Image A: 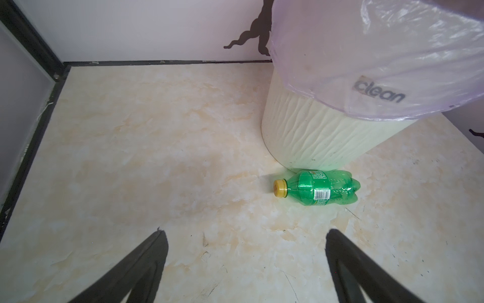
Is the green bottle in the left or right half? Right
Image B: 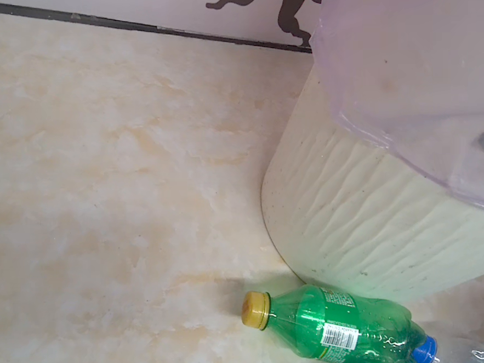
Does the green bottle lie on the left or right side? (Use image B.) Right
